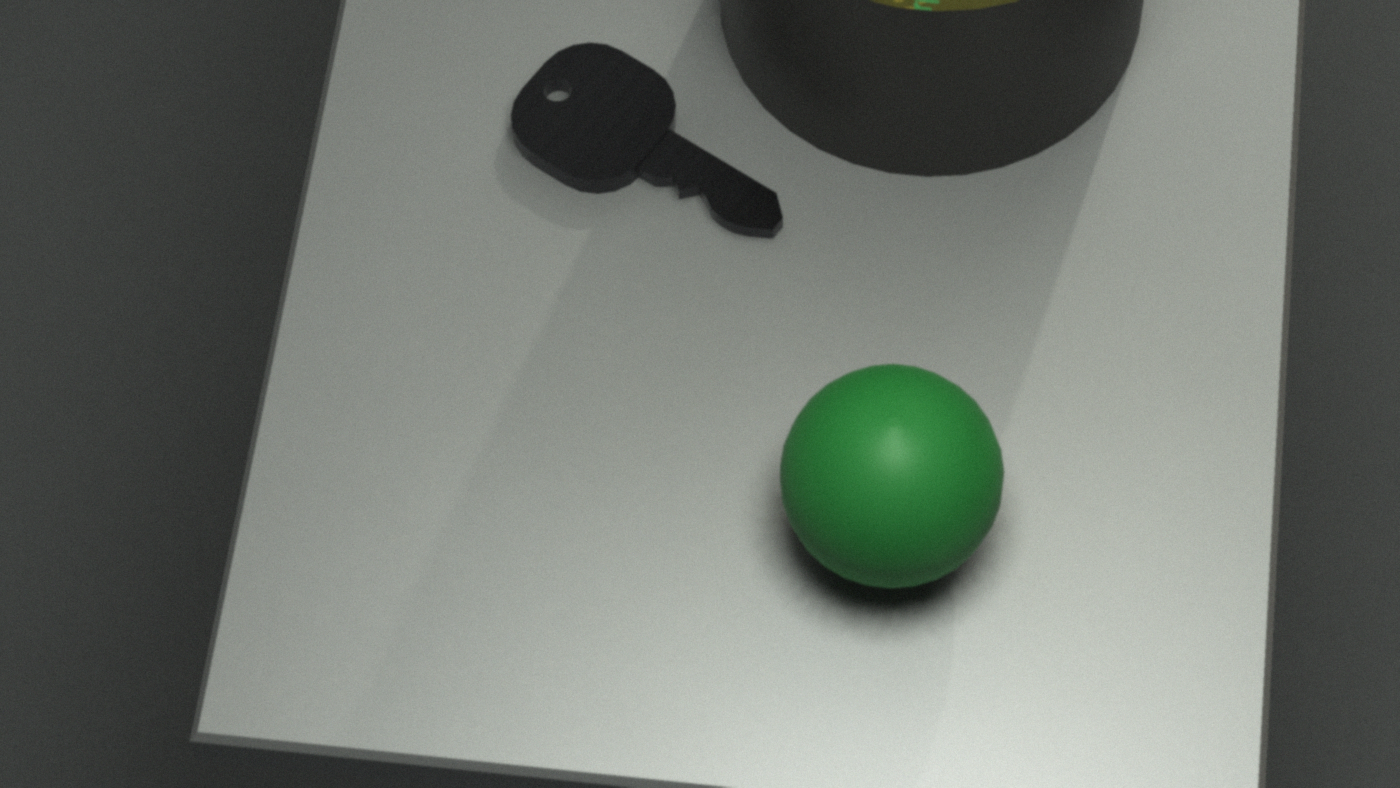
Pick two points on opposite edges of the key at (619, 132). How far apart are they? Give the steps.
Actual size ≈ 4.2 cm
Edge pixels: (530, 79), (780, 229)
Apparent size = √((780 - 530)² + (229 - 79)²) = 292 px
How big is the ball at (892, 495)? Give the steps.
Actual size ≈ 2.8 cm
Edge pixels: (892, 364), (892, 587)
Apparent size = 587 - 364 = 223 px
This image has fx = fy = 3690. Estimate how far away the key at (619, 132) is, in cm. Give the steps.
Depth = focal length · actual size / apparent size = 3690 · 4.2 / 292 = 53.1 cm
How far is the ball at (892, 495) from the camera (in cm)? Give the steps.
Depth = focal length · actual size / apparent size = 3690 · 2.8 / 223 = 46.3 cm
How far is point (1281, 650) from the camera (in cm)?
62.8
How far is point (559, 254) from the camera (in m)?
0.506
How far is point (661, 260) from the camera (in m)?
0.505
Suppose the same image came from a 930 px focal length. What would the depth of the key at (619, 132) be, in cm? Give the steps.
Depth = focal length · actual size / apparent size = 930 · 4.2 / 292 = 13.4 cm
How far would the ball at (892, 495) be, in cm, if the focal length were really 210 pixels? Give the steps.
Depth = focal length · actual size / apparent size = 210 · 2.8 / 223 = 2.6 cm
